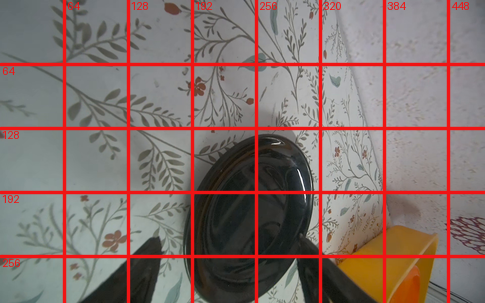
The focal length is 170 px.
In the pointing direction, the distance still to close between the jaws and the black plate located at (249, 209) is 60 millimeters.
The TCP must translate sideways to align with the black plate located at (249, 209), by 22 millimeters right.
